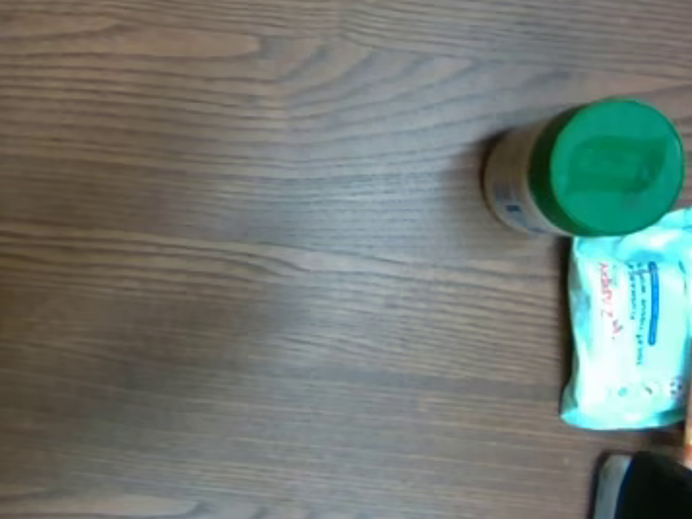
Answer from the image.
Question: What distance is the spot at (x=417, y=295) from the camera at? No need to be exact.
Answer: ~39 centimetres

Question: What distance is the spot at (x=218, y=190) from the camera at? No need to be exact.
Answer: ~37 centimetres

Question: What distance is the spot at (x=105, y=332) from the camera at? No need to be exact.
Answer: ~36 centimetres

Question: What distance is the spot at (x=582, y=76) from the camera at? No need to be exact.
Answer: ~40 centimetres

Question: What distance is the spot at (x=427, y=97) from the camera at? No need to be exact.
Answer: ~39 centimetres

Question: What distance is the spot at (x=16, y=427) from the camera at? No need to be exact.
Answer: ~36 centimetres

